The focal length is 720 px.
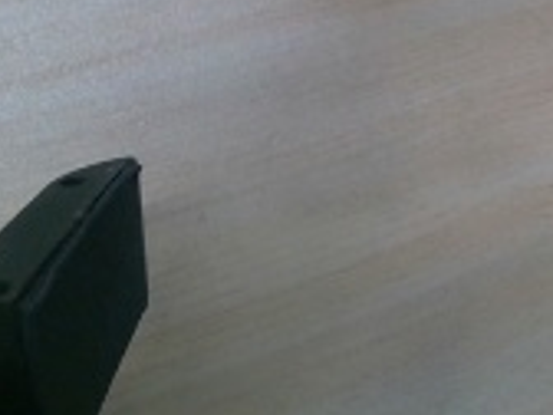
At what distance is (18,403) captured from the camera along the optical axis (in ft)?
0.228

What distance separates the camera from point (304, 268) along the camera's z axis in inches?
5.00

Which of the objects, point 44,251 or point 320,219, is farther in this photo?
point 320,219

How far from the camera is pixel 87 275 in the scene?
0.265ft

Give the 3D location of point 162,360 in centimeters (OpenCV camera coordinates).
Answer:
(-1.8, 2.5, 12.1)

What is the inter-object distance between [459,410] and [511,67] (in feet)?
0.218

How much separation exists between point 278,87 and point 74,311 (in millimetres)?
63

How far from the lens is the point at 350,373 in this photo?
128 millimetres

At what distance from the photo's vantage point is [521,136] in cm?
13.8

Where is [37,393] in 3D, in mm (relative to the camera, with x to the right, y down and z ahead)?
(-22, 17, 70)

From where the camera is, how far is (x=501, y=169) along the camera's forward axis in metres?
0.136

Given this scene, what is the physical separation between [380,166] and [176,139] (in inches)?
1.47

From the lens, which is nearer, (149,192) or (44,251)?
(44,251)

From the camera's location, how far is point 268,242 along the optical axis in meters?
0.126

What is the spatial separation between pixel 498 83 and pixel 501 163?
0.62 inches

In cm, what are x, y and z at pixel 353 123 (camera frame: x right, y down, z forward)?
(1.4, -1.5, 13.0)

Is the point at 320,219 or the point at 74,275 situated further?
the point at 320,219

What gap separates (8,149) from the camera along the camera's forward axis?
0.117 m

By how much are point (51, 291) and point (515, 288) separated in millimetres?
94

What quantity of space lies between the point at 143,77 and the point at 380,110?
0.043 metres

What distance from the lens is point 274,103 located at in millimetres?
127
